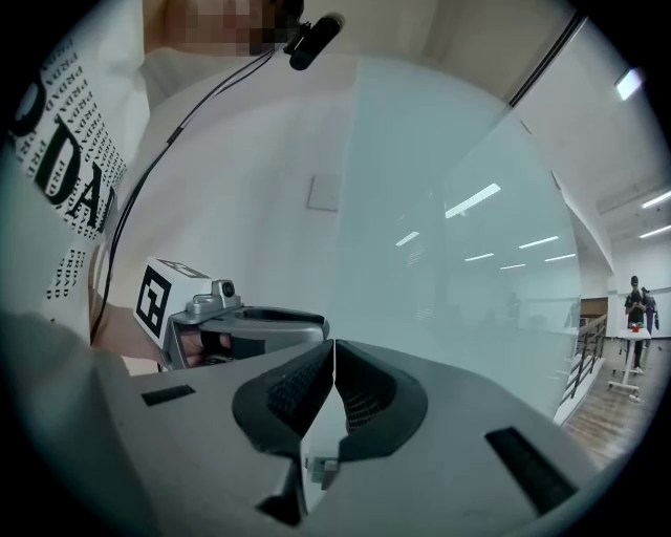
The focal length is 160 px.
Of the pair the point at <219, 296> and the point at <242, 368>, the one farther out is the point at <219, 296>.
The point at <243, 328> lies at roughly 4in from the camera.
Looking through the camera, the point at <219, 284> is about 6in away.
The estimated depth of the point at <300, 326> from the camera is 5in.
